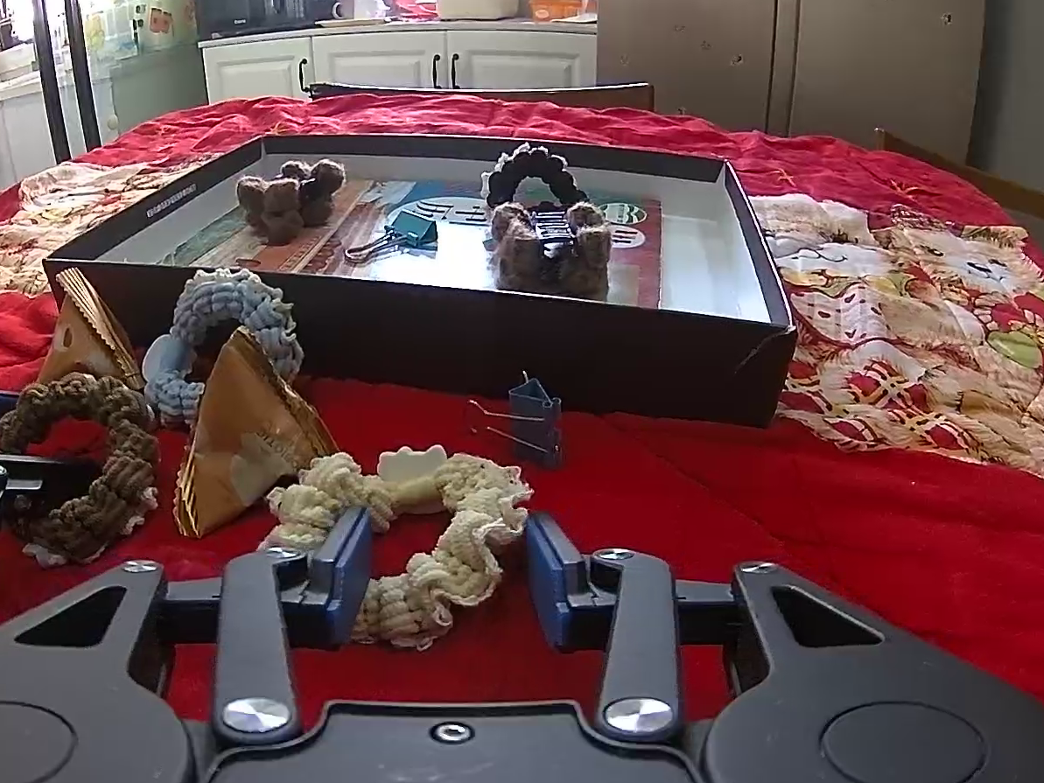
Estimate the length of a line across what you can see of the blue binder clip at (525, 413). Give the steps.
Physical span ≈ 2.0 cm
Opposite edges: (510, 440), (542, 385)
Apparent span = √((542 - 510)² + (440 - 385)²) = 64 px
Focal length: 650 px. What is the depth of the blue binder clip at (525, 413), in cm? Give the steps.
Depth = focal length × physical span / apparent span = 650 × 2.0 / 64 = 20.3 cm
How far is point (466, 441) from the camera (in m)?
0.213
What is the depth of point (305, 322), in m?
0.236
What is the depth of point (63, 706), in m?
0.050
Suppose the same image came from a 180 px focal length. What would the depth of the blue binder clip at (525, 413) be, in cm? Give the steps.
Depth = focal length × physical span / apparent span = 180 × 2.0 / 64 = 5.6 cm
